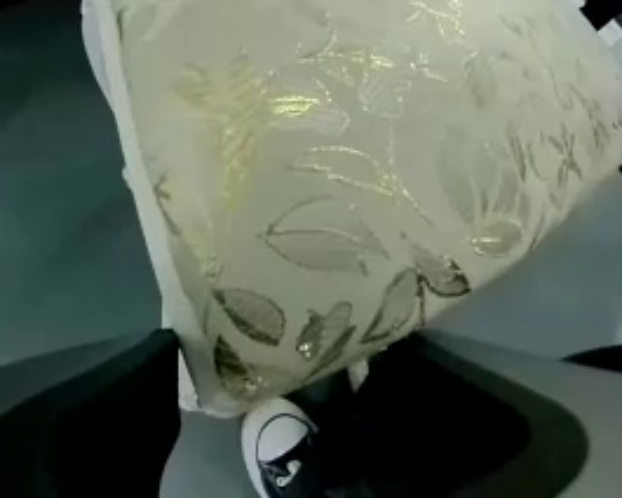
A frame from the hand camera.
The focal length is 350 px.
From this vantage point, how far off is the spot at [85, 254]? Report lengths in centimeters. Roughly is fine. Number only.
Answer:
44
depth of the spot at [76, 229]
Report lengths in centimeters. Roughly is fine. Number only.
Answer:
44
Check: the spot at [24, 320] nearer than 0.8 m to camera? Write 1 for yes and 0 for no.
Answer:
1
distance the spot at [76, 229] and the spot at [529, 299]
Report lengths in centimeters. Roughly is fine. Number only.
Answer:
86
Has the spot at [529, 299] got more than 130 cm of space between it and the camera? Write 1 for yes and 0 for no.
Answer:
0
